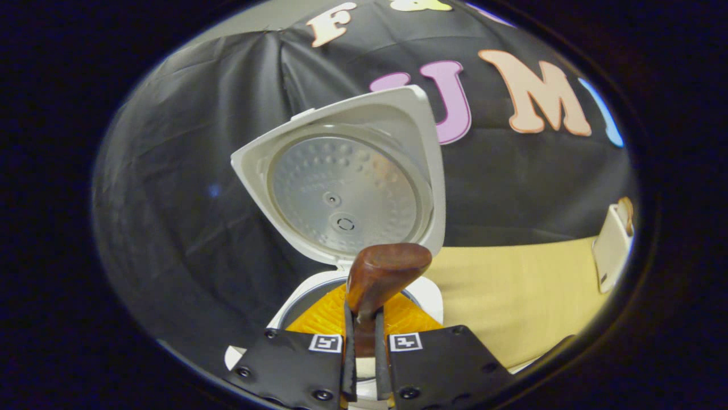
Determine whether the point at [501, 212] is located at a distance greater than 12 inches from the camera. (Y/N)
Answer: Y
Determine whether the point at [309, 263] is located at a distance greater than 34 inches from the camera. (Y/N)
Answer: N
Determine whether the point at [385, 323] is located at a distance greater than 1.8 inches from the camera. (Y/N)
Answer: Y
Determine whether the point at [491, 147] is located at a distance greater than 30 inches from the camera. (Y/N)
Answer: N
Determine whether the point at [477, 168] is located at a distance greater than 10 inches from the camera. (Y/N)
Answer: Y
